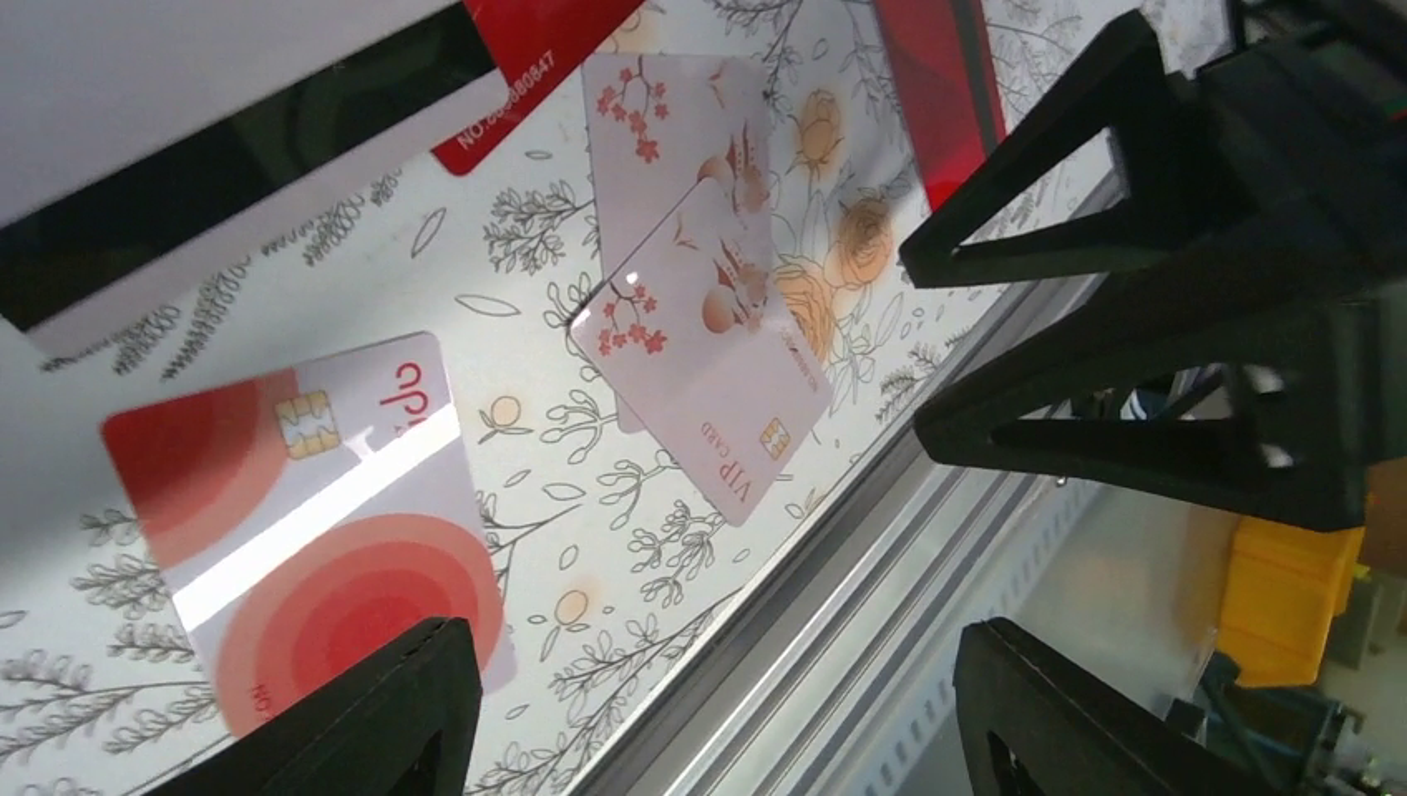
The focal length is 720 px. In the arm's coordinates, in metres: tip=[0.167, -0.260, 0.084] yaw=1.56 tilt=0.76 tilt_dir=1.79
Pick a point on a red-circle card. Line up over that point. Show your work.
Red-circle card: pixel (296, 471)
Spot straight below the gripper: (469, 487)
Offset right in the image ≈ -0.031 m
Offset up in the image ≈ 0.013 m
Image right, in the arm's axes = (cos(yaw), sin(yaw)) = (cos(1.56), sin(1.56)) = (0.011, 1.000)
Image up, in the arm's axes = (-sin(yaw), cos(yaw)) = (-1.000, 0.011)
Move = offset right × image right + offset up × image up = -0.031 × (0.011, 1.000) + 0.013 × (-1.000, 0.011) = (-0.013, -0.031) m
New position = tip + move = (0.167, -0.260) + (-0.013, -0.031) = (0.154, -0.291) m
Length of the move = √((-0.013)² + (-0.031)²) = 0.034 m
Lined up before moving (within 0.02 m)? 0.034 ≥ 0.02, so no
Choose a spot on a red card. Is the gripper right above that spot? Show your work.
Red card: pixel (550, 37)
Spot straight below the gripper: (469, 487)
Offset right in the image ≈ 0.026 m
Offset up in the image ≈ 0.090 m
Image right, in the arm's axes = (cos(yaw), sin(yaw)) = (cos(1.56), sin(1.56)) = (0.011, 1.000)
Image up, in the arm's axes = (-sin(yaw), cos(yaw)) = (-1.000, 0.011)
Move = offset right × image right + offset up × image up = 0.026 × (0.011, 1.000) + 0.090 × (-1.000, 0.011) = (-0.090, 0.027) m
New position = tip + move = (0.167, -0.260) + (-0.090, 0.027) = (0.077, -0.233) m
Length of the move = √((-0.090)² + 0.027²) = 0.094 m
Lined up (within 0.02 m)? 0.094 ≥ 0.02, so no
